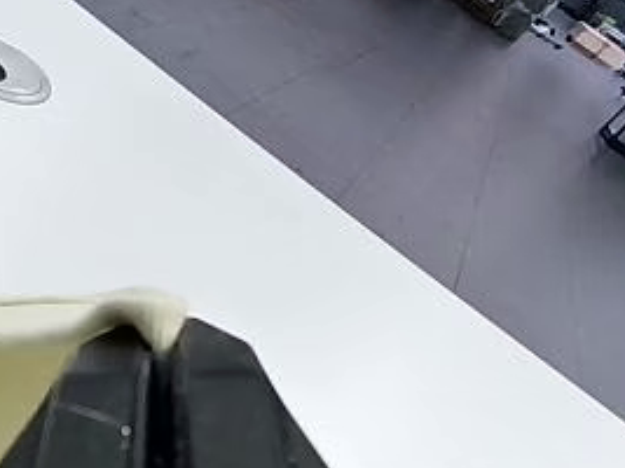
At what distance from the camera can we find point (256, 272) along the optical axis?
34.9 centimetres

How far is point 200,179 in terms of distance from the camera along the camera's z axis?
1.271 feet

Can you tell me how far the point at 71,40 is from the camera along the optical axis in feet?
1.380

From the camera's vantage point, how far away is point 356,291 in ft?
1.292

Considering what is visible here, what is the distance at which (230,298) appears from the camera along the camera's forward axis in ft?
1.058

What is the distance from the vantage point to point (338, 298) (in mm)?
378

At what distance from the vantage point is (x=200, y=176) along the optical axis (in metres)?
0.390
